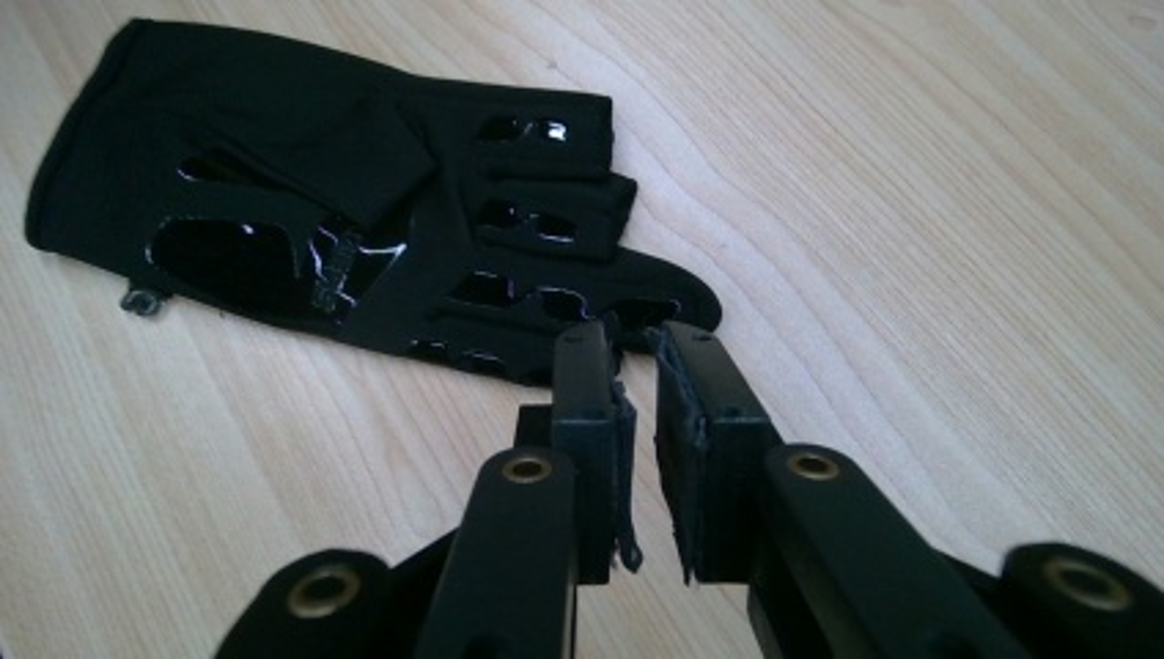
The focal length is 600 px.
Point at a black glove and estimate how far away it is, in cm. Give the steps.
Position in the image: (385, 210)
Opposite edges: (54, 145), (637, 253)
Span in the image = sqrt((637 - 54)**2 + (253 - 145)**2) = 593 px
True span ~ 19.3 cm
Depth = focal length * true span / span in the image = 600 * 19.3 / 593 = 19.5 cm
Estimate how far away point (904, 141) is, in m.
0.21
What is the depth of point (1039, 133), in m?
0.21
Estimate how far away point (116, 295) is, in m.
0.20
